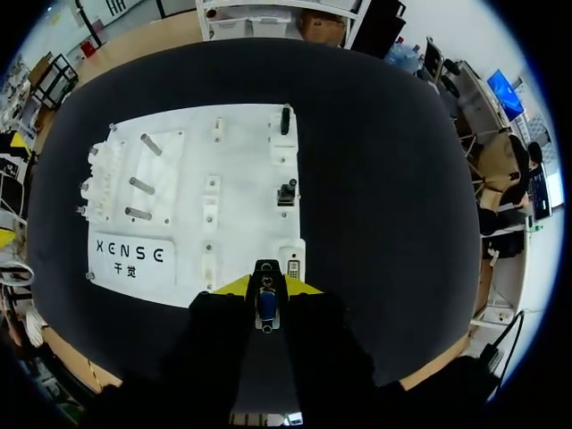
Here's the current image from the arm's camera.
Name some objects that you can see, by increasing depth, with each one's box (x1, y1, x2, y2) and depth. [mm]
- grey metal peg: [129, 177, 156, 195], 147 mm
- grey metal peg: [140, 133, 163, 156], 160 mm
- black connector: [277, 179, 297, 206], 178 mm
- white assembly board: [81, 105, 305, 307], 194 mm

